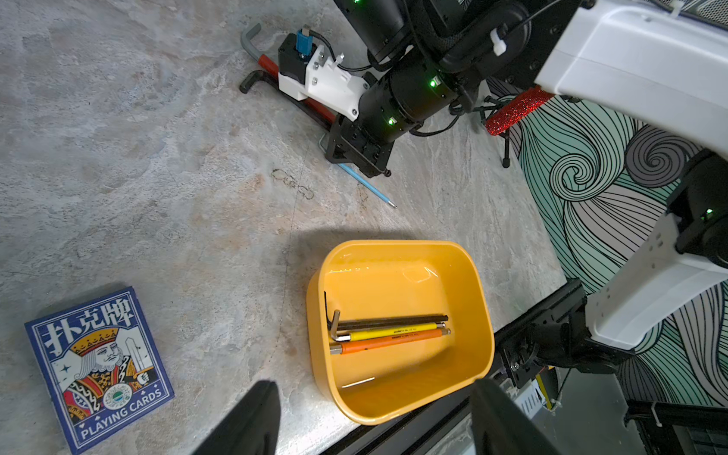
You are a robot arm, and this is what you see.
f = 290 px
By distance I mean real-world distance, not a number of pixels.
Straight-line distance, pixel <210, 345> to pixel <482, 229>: 48 centimetres.
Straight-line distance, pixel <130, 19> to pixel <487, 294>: 60 centimetres.
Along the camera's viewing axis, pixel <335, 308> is 34 centimetres out.
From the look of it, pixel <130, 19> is 33 centimetres from the camera.
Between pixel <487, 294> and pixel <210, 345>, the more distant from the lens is pixel <487, 294>.
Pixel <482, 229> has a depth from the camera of 55 centimetres.
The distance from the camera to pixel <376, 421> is 27 centimetres.
